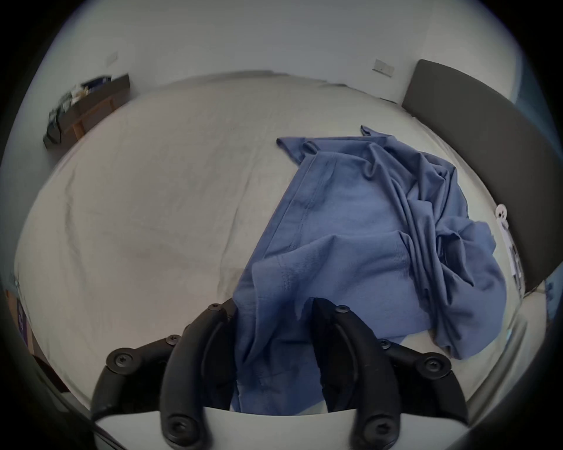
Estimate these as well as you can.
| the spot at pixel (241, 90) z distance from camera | 46.4 centimeters |
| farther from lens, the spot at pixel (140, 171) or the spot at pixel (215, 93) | the spot at pixel (215, 93) |
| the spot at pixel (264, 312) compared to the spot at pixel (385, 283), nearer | the spot at pixel (264, 312) |
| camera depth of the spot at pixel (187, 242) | 13.1 centimeters |
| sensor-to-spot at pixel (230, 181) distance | 17.6 centimeters |
